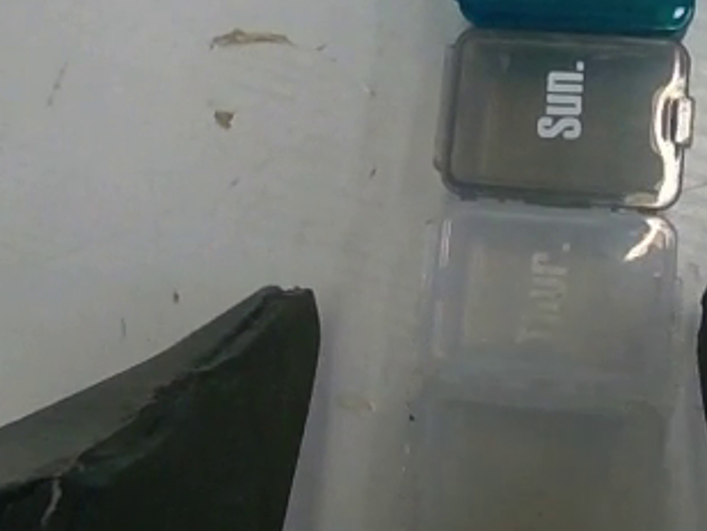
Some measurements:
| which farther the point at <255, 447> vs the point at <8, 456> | The point at <255, 447> |
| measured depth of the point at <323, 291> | 17.0 cm |
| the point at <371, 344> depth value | 16.7 cm |
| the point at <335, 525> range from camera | 16.6 cm |
